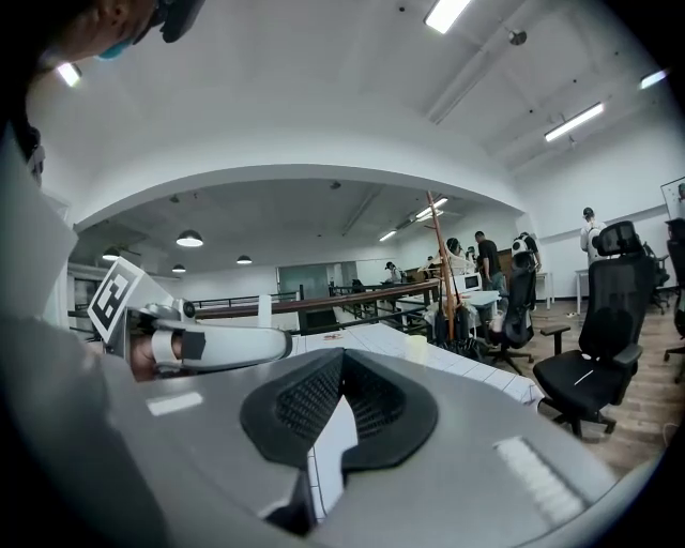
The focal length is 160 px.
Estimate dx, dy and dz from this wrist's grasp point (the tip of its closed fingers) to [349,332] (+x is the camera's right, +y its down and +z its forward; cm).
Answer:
(4.1, 35.9, 93.9)

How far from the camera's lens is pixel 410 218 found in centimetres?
465.3

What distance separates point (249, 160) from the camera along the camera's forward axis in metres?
1.123

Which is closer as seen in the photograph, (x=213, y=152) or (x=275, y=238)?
(x=213, y=152)

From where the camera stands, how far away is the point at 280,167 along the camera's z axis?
3.992ft

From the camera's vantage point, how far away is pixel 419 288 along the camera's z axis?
140.2 cm

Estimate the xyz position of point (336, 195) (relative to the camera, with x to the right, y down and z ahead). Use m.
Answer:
(-0.210, -2.040, 4.126)

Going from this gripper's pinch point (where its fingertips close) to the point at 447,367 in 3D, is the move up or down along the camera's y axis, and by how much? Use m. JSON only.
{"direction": "down", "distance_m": 0.277}

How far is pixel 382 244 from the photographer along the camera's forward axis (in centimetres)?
628.5

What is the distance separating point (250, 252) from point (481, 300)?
6.181 m

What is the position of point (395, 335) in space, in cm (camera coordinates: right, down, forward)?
(28.9, 36.7, 86.0)

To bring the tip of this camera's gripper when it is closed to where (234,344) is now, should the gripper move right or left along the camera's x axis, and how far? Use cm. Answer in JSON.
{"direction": "left", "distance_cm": 6.7}

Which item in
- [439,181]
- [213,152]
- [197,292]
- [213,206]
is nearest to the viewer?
[213,152]

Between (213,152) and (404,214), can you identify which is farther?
(404,214)

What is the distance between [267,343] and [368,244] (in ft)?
20.533

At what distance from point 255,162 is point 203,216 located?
4.234 m

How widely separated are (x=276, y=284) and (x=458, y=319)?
18.337 ft

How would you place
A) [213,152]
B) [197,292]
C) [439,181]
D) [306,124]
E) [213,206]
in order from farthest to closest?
1. [197,292]
2. [213,206]
3. [439,181]
4. [306,124]
5. [213,152]

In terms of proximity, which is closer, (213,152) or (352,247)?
(213,152)

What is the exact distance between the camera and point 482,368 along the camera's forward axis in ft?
1.243

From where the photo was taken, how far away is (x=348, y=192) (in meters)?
4.044

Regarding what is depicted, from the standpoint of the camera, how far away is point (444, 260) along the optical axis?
100.0 centimetres

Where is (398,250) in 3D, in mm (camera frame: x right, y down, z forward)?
(2231, -821, 6440)

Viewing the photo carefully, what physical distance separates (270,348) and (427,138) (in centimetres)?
271.3

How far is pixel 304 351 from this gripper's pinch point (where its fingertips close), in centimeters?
78.9

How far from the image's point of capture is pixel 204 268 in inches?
190.44

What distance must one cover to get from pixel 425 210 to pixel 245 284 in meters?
6.257
